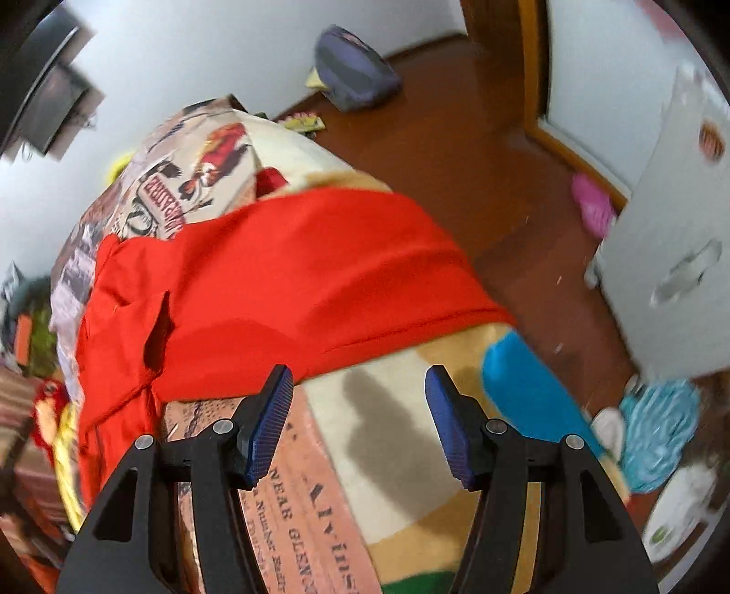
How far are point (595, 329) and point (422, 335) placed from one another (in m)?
0.633

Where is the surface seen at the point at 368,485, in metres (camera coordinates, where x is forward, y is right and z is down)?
(0.136, 0.008, 0.105)

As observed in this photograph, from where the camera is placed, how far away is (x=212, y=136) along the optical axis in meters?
0.412

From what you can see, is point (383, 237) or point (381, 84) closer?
point (383, 237)

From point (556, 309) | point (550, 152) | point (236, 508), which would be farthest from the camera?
point (550, 152)

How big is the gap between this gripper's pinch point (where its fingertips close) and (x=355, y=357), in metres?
0.038

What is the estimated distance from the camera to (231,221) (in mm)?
230

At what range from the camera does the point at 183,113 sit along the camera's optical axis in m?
0.498

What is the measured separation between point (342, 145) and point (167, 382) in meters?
1.072

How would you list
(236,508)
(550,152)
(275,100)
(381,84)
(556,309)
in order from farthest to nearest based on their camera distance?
(275,100)
(381,84)
(550,152)
(556,309)
(236,508)

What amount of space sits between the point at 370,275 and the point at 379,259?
0.050 feet

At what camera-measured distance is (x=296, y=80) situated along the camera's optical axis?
1.090 metres

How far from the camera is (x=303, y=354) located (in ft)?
0.573

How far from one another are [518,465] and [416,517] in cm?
10.4

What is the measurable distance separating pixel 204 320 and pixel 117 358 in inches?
6.39

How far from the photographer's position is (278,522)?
14.2 centimetres

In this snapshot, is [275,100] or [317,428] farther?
[275,100]

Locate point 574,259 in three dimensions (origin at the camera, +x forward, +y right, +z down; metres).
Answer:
(0.573, 0.581, -0.113)

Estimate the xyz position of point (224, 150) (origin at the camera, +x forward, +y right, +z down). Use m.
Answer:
(0.388, -0.222, -0.255)

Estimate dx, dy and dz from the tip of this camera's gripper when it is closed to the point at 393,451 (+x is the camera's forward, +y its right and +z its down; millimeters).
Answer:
(12, 20, 47)

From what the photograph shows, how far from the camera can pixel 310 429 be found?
0.158 m

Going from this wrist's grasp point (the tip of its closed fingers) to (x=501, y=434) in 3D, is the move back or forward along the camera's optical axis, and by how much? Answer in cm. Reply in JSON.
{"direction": "back", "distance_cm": 6.2}

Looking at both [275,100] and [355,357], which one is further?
[275,100]

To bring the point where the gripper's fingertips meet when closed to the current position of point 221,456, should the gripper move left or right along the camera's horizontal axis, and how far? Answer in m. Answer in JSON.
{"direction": "left", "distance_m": 0.037}

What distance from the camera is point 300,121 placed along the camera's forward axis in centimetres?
113.3

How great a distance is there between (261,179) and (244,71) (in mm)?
1189

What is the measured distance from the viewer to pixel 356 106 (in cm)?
102.9
